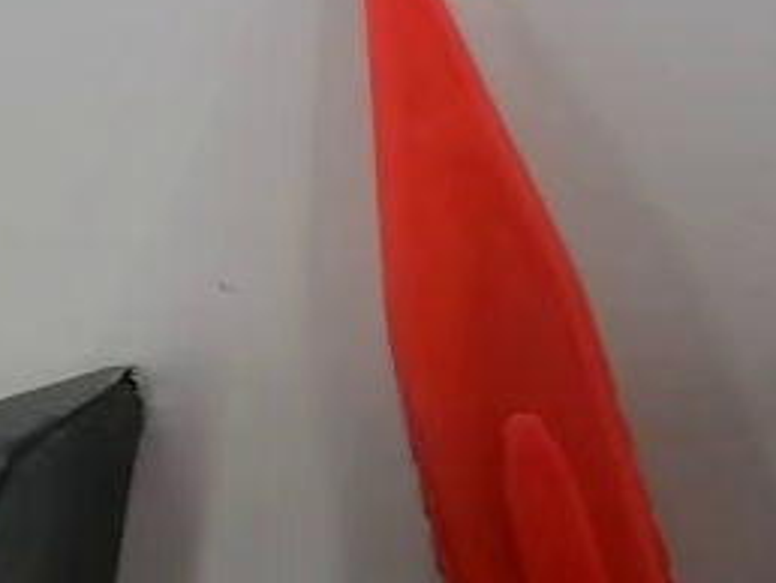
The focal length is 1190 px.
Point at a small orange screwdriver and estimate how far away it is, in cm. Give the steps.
Pixel: (509, 494)
Endpoints: (416, 463), (620, 412)
Apparent size = √((620 − 416)² + (463 − 412)²) = 210 px
True size ≈ 1.7 cm
Distance from the camera = focal length × true size / apparent size = 1190 × 1.7 / 210 = 9.6 cm
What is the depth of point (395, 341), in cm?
10.1
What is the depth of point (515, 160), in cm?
10.4
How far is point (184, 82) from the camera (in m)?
0.116
